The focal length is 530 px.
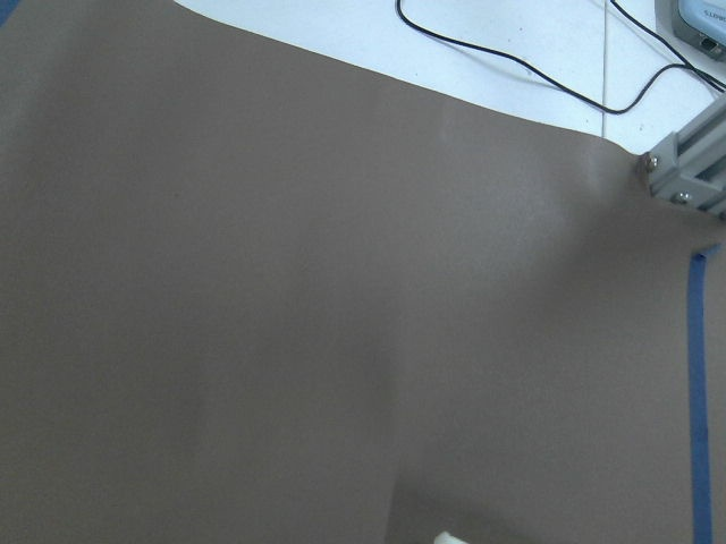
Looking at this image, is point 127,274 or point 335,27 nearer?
point 127,274

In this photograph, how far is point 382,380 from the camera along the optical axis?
1.040 ft

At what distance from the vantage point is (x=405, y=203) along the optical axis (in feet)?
1.167

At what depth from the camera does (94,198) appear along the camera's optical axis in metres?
0.315

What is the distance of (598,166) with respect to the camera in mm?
397

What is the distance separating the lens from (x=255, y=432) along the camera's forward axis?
0.294 meters

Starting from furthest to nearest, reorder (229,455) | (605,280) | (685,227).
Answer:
(685,227)
(605,280)
(229,455)

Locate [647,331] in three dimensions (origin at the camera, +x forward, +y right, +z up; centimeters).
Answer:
(36.3, 19.5, -3.9)

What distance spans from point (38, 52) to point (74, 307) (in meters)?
0.172

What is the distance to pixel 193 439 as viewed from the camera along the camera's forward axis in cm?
28.7

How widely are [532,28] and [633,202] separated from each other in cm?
16.4

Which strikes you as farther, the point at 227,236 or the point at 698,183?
the point at 698,183

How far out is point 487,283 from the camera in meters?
0.349

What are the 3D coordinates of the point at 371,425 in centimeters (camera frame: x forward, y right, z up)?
(30.8, 0.5, -8.8)

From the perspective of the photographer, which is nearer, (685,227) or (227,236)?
(227,236)

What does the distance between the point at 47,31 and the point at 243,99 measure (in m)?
0.132

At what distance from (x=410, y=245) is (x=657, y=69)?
0.948 feet

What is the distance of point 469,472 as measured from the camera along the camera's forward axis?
31.0 centimetres

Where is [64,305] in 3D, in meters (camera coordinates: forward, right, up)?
(0.294, -0.167, -0.017)

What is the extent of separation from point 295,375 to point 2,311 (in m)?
0.164

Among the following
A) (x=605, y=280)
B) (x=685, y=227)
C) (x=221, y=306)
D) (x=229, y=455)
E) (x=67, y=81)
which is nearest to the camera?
(x=229, y=455)

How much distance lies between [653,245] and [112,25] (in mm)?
407

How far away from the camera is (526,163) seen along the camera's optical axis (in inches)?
15.14
